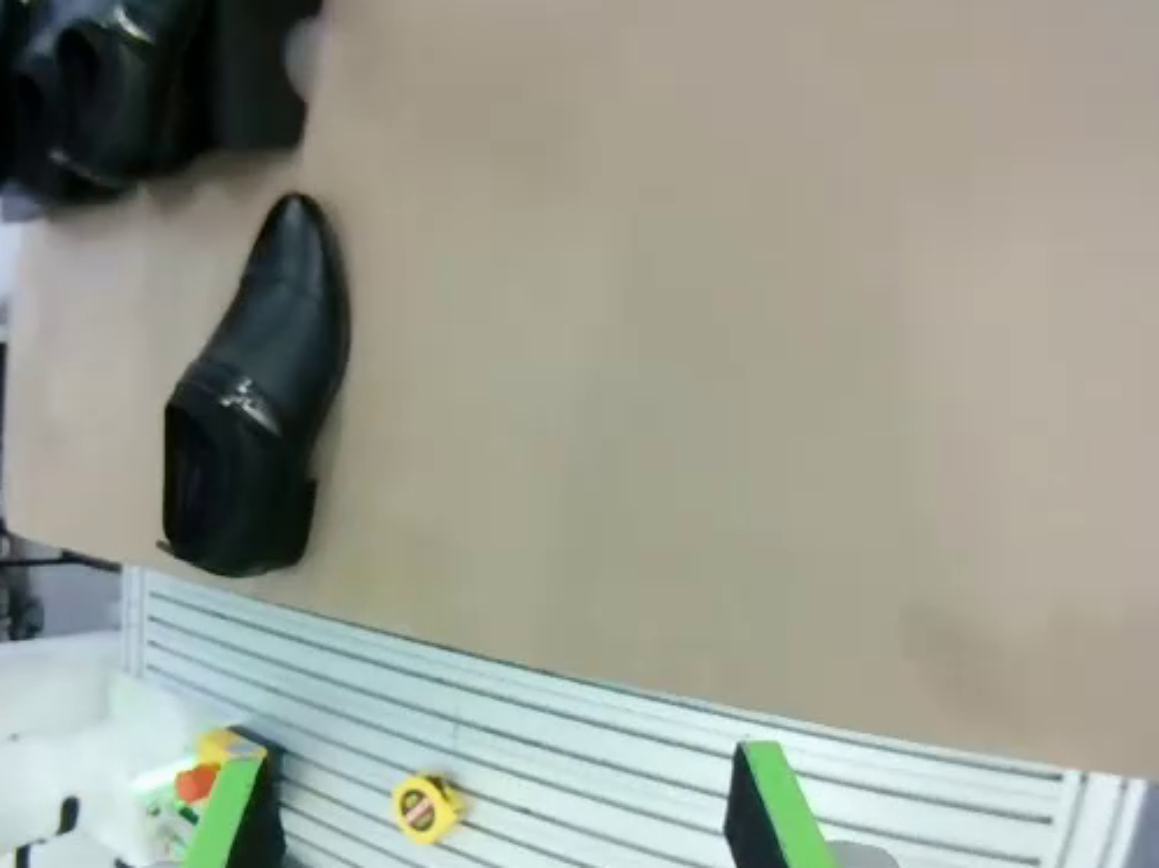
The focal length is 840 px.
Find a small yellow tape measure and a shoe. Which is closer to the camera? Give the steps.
Small yellow tape measure: pixel (426, 801), depth ≈ 70.2 cm
Shoe: pixel (249, 404), depth ≈ 52.5 cm
Comparison: 52.5 < 70.2
Answer: shoe
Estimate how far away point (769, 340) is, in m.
0.408
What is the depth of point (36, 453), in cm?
84.4
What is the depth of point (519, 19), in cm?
48.0
